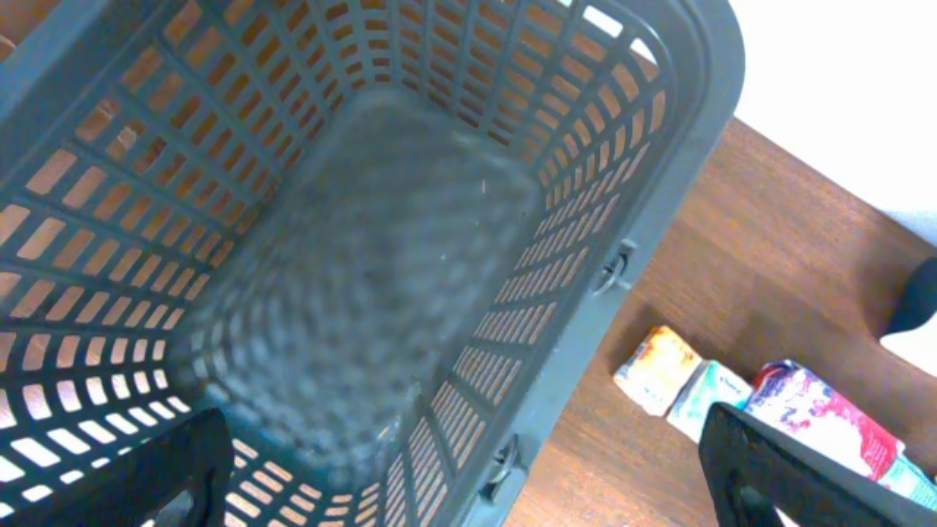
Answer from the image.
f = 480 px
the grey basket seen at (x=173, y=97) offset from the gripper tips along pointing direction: 23.9 cm
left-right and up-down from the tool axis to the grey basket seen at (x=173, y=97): Left: 18.5 cm, then up: 3.6 cm
